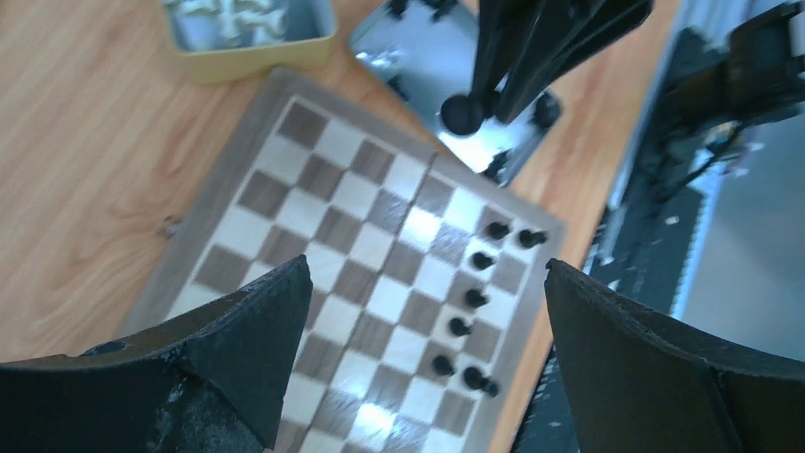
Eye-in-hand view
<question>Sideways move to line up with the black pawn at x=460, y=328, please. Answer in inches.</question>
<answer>1.0 inches to the right</answer>
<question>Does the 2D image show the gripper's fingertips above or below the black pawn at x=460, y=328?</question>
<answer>above</answer>
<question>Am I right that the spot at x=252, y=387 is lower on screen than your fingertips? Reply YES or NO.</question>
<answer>YES</answer>
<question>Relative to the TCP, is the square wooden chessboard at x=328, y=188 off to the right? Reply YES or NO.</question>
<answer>NO</answer>
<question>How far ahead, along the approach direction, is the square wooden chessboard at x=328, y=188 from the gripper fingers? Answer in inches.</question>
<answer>5.8 inches</answer>
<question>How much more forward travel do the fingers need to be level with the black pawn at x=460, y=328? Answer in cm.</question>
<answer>7.1 centimeters</answer>
